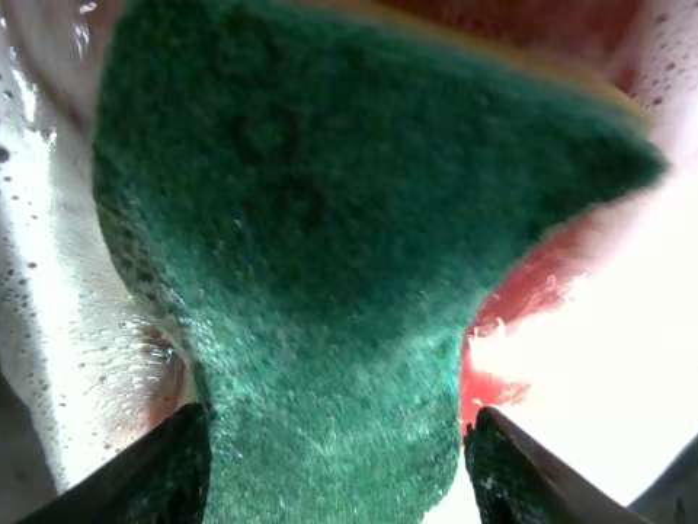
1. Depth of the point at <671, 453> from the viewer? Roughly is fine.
14 cm
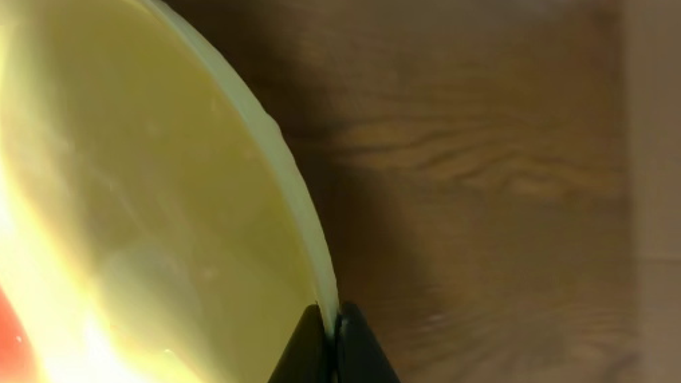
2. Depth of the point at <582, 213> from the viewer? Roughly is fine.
53 cm
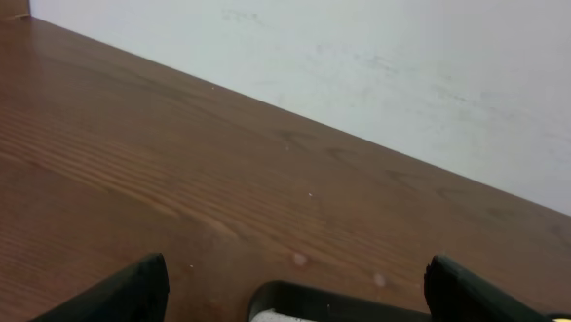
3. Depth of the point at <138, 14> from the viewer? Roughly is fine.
56 cm
